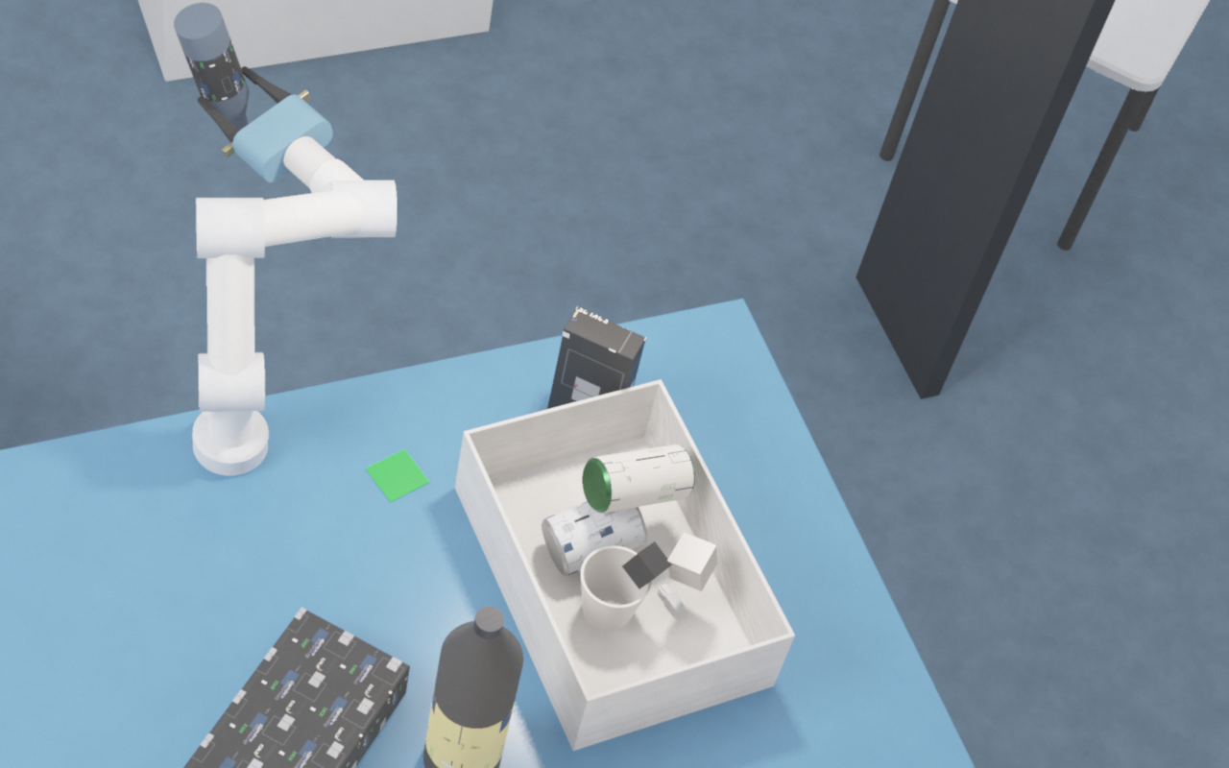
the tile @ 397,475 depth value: 2.7m
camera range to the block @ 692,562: 2.6m
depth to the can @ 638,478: 2.6m
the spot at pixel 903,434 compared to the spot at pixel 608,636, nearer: the spot at pixel 608,636
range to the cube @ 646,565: 2.5m
